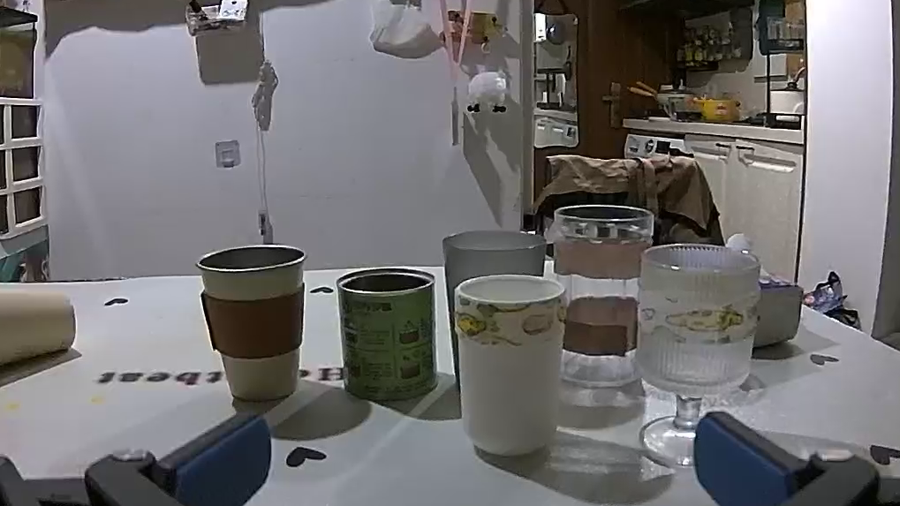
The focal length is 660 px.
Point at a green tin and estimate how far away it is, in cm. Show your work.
Position in the image: (387, 305)
Edges: (342, 335), (433, 333)
Size in the image = √((433 - 342)² + (335 - 333)²) = 91 px
True size ≈ 6.5 cm
Depth = focal length · true size / size in the image = 660 · 6.5 / 91 = 47.1 cm
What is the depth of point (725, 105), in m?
2.931
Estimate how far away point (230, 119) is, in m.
1.331
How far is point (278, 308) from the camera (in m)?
0.442
